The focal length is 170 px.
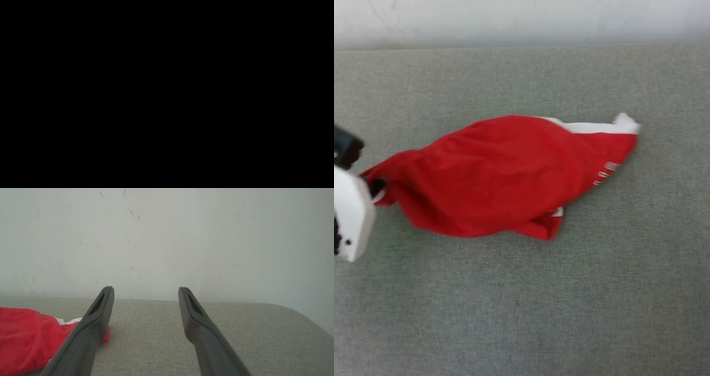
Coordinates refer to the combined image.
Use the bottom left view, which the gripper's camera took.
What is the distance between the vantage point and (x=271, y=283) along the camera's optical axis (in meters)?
0.561

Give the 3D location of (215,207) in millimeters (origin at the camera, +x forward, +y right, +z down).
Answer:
(452, 128, -197)

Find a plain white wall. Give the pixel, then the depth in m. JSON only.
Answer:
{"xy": [147, 215], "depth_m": 0.455}

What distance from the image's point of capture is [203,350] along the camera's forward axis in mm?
72

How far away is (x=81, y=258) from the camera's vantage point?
510 mm

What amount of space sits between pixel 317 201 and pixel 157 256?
1.448 feet

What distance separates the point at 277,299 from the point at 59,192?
0.734 meters

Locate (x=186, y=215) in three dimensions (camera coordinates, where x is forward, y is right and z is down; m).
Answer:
(0.459, 0.054, -0.180)

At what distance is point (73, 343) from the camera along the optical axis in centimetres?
6.8

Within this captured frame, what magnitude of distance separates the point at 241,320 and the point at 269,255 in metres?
0.251

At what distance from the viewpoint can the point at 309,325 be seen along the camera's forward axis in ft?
1.307

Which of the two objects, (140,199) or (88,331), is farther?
(140,199)

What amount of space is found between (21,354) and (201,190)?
49.1 cm

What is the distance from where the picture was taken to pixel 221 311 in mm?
416

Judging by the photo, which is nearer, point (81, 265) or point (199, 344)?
point (199, 344)

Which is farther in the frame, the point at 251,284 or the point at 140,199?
the point at 251,284

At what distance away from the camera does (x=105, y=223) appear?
461 mm

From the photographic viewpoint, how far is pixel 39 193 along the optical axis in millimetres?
412
